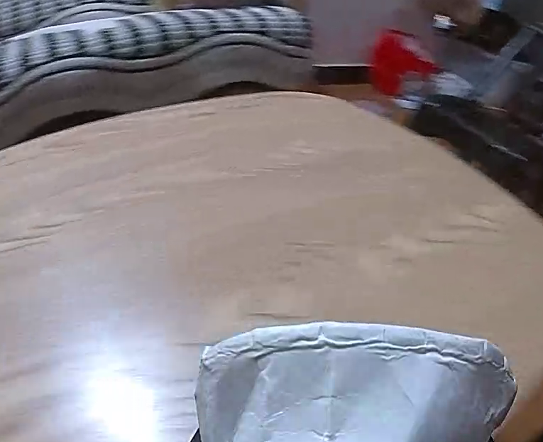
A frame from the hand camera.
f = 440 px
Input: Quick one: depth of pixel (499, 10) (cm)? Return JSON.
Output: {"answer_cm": 220.1}
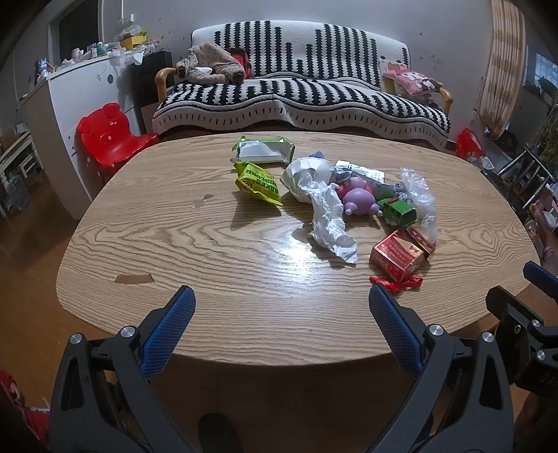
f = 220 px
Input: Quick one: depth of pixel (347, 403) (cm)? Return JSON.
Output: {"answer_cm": 42.2}
